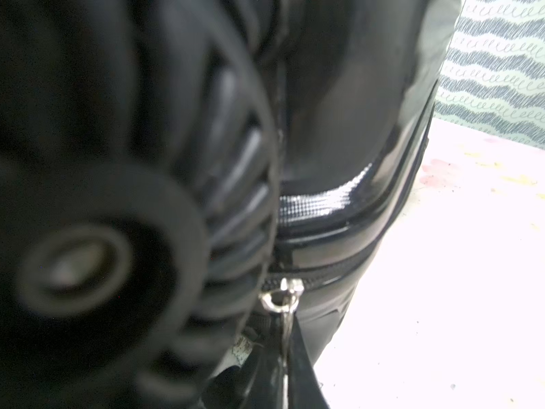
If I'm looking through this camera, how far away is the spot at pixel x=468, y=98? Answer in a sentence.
In camera coordinates, the spot at pixel x=468, y=98 has a depth of 532 millimeters.
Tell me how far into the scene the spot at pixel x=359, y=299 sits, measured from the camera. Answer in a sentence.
The spot at pixel x=359, y=299 appears at a camera distance of 206 millimeters.
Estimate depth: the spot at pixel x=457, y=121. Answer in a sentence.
The scene depth at the spot at pixel x=457, y=121 is 568 millimeters.
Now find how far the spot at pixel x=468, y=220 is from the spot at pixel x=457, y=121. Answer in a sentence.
The distance separating the spot at pixel x=457, y=121 and the spot at pixel x=468, y=220 is roughly 437 millimeters.
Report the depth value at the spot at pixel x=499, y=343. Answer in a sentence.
The camera sees the spot at pixel x=499, y=343 at a depth of 175 millimeters.
